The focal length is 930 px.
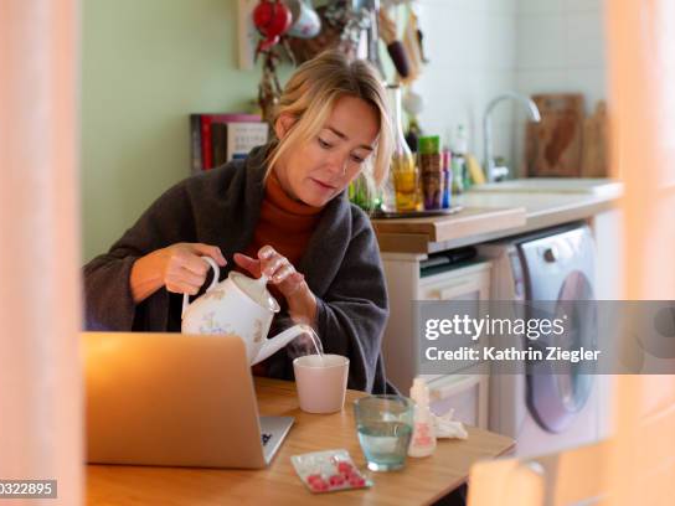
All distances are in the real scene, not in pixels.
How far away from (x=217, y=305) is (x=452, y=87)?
2.49m

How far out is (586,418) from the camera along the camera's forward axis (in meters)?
3.11

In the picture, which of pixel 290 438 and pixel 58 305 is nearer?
pixel 58 305

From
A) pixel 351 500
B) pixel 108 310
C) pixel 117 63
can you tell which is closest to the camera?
pixel 351 500

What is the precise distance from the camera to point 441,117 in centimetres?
351

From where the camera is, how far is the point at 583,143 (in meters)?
3.90

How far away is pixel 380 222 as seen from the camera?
7.48ft

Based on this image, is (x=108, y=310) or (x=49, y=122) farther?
(x=108, y=310)

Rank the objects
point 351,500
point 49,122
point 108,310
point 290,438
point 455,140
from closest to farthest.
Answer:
point 49,122, point 351,500, point 290,438, point 108,310, point 455,140

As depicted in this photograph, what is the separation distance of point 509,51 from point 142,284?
2.94 metres

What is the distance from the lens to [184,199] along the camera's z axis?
71.4 inches

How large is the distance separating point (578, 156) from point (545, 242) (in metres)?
1.30

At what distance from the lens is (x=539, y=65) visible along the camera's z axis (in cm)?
410

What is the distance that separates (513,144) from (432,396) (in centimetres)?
203

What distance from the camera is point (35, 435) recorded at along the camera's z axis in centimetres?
80

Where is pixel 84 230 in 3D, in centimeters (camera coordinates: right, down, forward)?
(-58, -5, 214)

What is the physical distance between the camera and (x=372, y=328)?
169 cm

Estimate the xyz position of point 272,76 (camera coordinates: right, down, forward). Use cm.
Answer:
(-18, -49, 256)

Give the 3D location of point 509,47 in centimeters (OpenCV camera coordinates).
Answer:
(76, -91, 410)

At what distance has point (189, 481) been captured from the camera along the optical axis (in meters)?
1.10

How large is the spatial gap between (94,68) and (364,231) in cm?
76

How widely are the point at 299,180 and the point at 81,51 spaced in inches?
26.4

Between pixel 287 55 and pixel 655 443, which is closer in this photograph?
pixel 655 443
